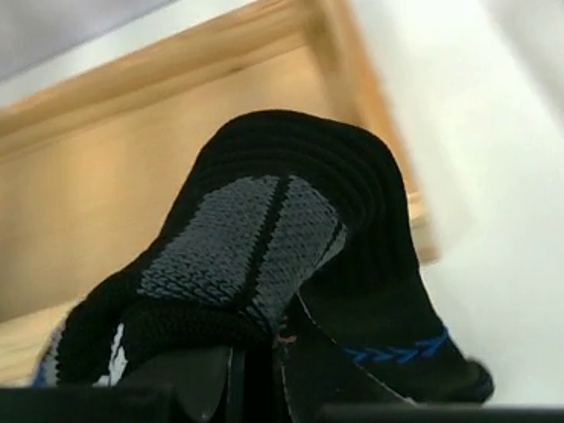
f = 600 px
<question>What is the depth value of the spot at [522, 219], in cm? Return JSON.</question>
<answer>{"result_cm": 34.9}</answer>
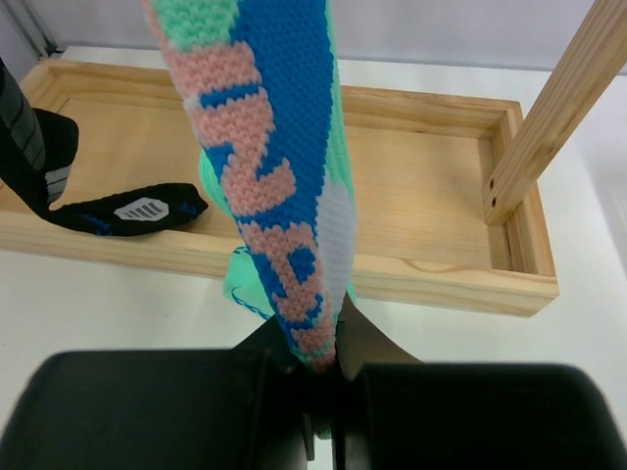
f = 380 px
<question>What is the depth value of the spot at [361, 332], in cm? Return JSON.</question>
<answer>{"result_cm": 9.0}</answer>
